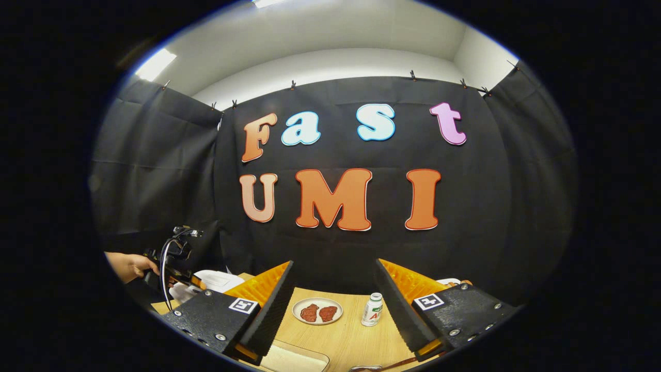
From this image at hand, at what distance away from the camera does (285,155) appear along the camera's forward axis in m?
0.827

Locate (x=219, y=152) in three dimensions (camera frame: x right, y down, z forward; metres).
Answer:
(-0.777, -0.287, 0.915)

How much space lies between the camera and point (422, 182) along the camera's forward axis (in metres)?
0.656

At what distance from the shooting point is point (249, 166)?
884mm

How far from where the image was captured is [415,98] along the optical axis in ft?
2.222

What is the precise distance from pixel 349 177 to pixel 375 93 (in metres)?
0.549

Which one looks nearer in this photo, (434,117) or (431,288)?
(431,288)

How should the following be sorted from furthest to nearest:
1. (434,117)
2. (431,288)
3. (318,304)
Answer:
1. (434,117)
2. (318,304)
3. (431,288)

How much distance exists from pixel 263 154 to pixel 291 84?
63.2 centimetres

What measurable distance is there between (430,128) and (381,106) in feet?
0.914

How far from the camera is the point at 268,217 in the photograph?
2.724 feet

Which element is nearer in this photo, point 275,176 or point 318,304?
point 318,304

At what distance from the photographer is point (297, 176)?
792 mm

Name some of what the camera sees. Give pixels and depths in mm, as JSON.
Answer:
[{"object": "plate", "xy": [317, 310], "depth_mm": 493}, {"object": "upright bottle", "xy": [372, 310], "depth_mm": 366}]

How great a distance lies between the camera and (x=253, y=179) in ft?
2.844

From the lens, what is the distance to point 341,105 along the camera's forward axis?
2.533 ft

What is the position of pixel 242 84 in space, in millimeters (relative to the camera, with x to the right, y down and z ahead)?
(-804, -1059, 1015)

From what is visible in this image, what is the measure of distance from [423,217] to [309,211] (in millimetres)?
529
